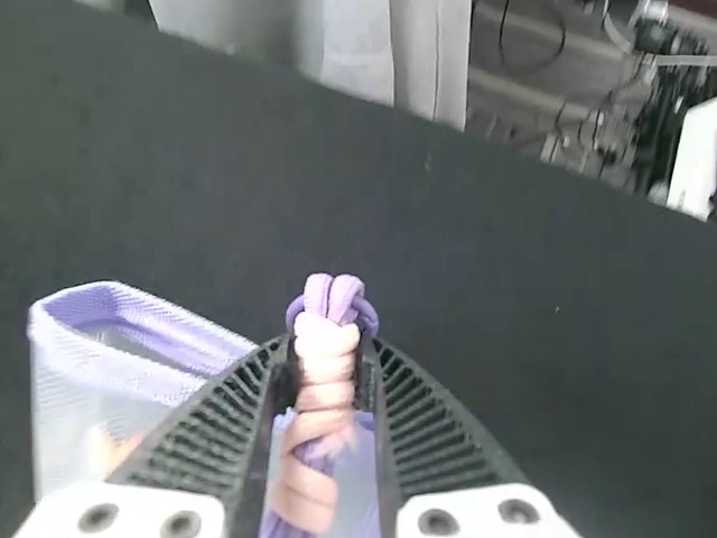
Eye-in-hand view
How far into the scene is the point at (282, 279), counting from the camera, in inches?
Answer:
13.0 in
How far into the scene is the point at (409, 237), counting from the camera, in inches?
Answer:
13.4 in
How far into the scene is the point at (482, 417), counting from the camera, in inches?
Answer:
11.8 in
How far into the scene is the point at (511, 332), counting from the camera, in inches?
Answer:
12.5 in
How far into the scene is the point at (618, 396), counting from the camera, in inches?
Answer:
12.0 in
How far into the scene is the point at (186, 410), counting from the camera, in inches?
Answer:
3.9 in
